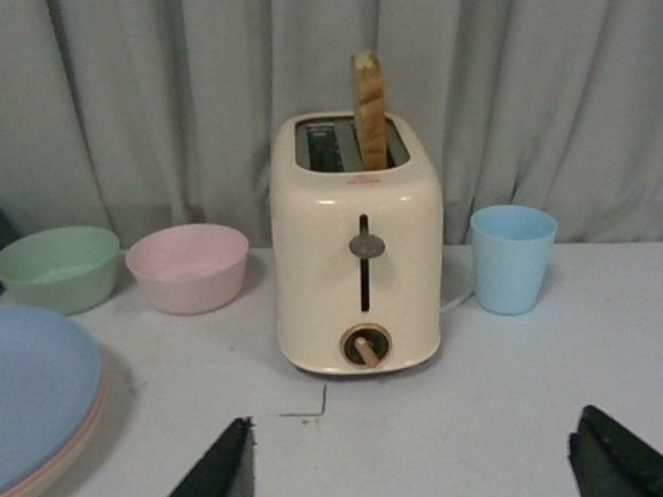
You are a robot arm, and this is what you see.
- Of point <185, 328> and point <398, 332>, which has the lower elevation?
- point <185, 328>
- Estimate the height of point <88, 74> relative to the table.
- 0.203 m
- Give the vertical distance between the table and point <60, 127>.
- 0.154 m
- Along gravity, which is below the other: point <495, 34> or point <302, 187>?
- point <302, 187>
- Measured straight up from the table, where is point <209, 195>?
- 0.075 m
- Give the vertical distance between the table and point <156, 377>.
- 0.000 m
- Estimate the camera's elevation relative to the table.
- 0.327 m
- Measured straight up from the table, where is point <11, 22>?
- 0.254 m
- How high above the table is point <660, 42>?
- 0.222 m
